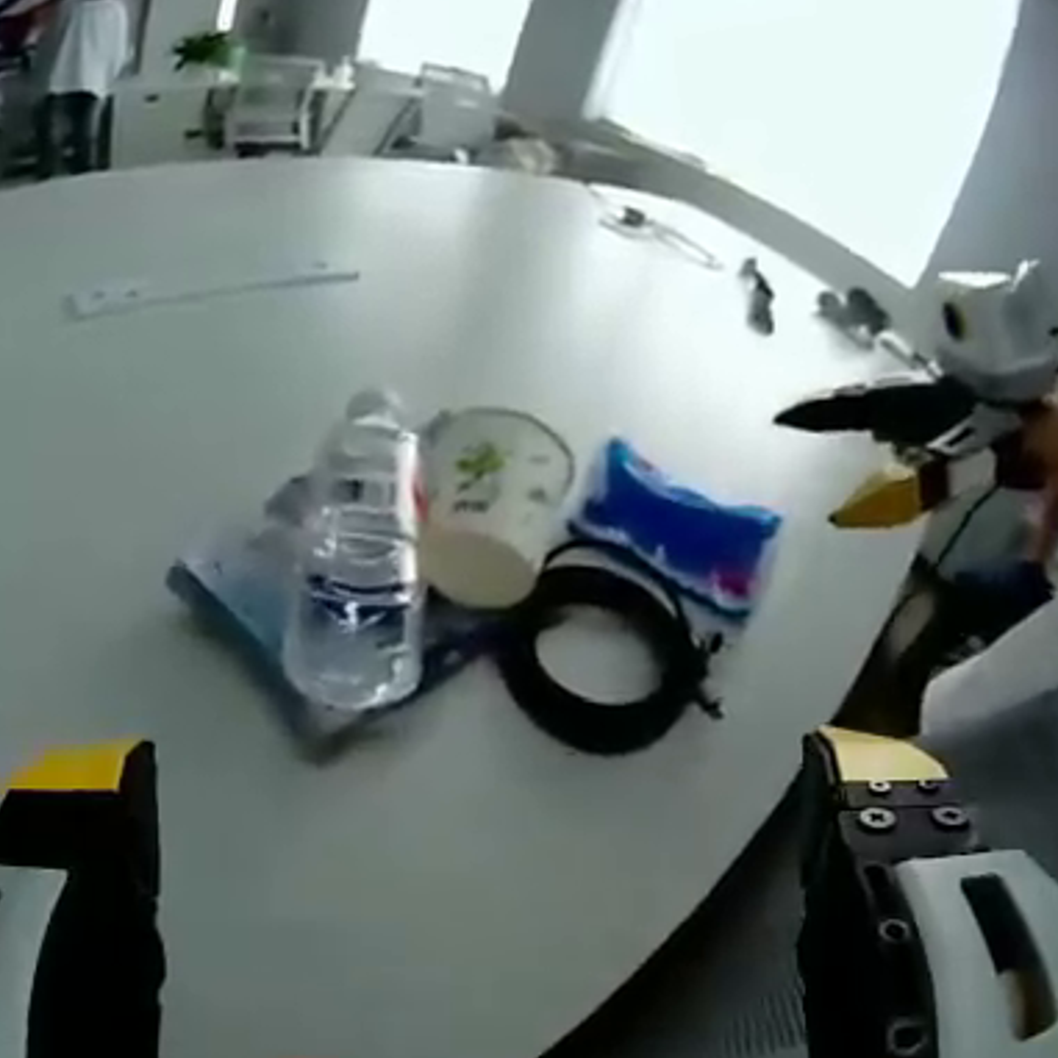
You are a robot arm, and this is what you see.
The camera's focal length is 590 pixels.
- what is distance of the blue tissue pack seen at (x=698, y=540) to the camera
I need it in centimetres.
= 35.0
- What is the longest dimension of the white paper cup? I need it in centimetres.
= 9.6
- What's the grasp width for the white paper cup? I need it in centimetres.
= 6.4
